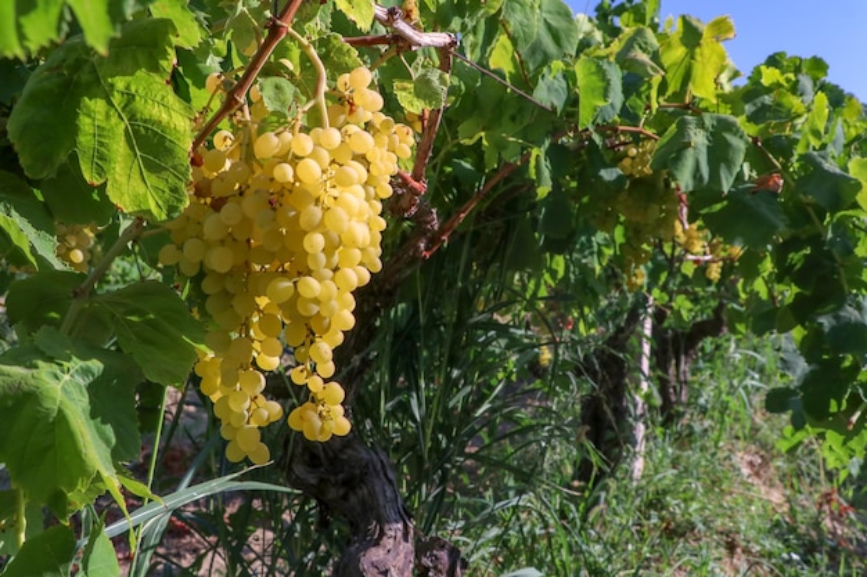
Q1. How far does the camera sit from the green leaf seen at column 111, row 119 (m)?
A1. 0.954

Q2. Width across the green leaf seen at column 111, row 119, please. In m, please.
A2. 0.130

Q3. How long is the brown branch seen at column 431, row 122 from one end to the other (m)?
A3. 0.142

Q4. longest dimension the grape bunch seen at column 287, row 256
In m, please.
A4. 0.281

Q5. I'm curious how wide the brown branch seen at column 431, row 122 is. In m, please.
A5. 0.012

Q6. The grape bunch seen at column 287, row 256 — how wide is it in reality (m)?
A6. 0.148

